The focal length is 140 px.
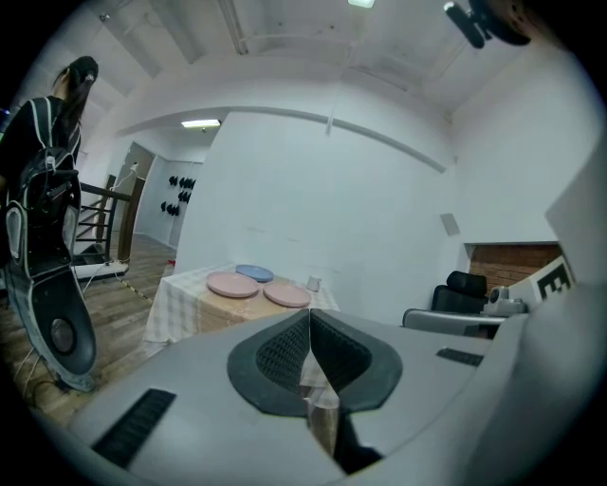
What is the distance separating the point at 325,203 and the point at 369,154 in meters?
0.612

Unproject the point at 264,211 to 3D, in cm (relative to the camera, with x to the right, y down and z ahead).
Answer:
(-32.1, -22.3, 103.9)

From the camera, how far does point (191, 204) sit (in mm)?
1028

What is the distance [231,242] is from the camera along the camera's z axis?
3.374ft

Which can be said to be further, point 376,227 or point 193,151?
point 193,151

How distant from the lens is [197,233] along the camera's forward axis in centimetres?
102.4

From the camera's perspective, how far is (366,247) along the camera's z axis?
3.431 ft

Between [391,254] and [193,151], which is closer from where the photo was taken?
[391,254]

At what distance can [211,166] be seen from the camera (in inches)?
40.91

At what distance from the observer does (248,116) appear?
1.061 m

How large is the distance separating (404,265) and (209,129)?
4.980m

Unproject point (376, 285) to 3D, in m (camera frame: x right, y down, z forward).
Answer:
(0.549, 0.354, 1.037)

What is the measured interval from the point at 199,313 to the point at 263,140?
51.32 inches

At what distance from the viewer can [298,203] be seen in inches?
41.13

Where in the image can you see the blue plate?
(254, 273)

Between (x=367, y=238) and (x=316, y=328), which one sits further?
(x=367, y=238)

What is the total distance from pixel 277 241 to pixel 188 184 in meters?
3.942

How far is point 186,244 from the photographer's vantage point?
1.018 m
